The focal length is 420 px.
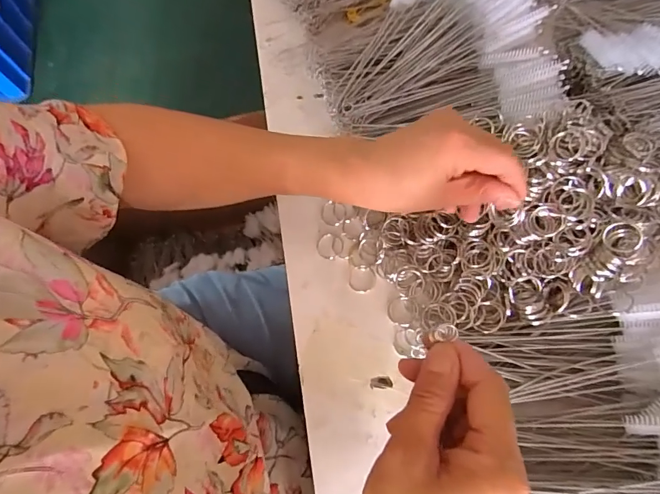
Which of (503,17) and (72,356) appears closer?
(72,356)

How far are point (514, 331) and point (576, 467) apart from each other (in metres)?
0.098

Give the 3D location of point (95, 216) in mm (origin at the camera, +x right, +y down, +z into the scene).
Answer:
(-169, -22, 301)

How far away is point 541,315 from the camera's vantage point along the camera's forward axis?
327 mm

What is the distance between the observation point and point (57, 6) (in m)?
1.580

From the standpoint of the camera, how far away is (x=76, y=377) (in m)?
0.194

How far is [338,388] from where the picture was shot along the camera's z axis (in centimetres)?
35.1

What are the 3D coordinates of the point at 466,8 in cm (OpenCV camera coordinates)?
(12.8, -22.4, 39.1)

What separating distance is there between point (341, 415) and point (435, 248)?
0.160 m

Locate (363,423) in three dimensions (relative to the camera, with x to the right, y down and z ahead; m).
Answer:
(0.027, 0.144, 0.340)

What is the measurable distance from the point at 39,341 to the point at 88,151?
5.88 inches

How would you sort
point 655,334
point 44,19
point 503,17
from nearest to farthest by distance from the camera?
point 655,334 → point 503,17 → point 44,19

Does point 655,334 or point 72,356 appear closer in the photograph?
point 72,356

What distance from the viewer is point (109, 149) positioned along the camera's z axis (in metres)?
0.297

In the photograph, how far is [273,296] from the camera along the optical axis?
1.476 feet

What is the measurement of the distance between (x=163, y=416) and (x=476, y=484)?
0.156 metres

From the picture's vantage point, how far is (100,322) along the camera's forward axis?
0.221m

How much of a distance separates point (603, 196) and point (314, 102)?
28.3 centimetres

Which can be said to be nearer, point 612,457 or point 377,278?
point 612,457

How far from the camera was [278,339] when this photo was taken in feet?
1.413

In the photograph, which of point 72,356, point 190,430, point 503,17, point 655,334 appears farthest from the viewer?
point 503,17

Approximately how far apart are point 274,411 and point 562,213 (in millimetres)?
300

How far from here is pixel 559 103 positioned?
360 millimetres
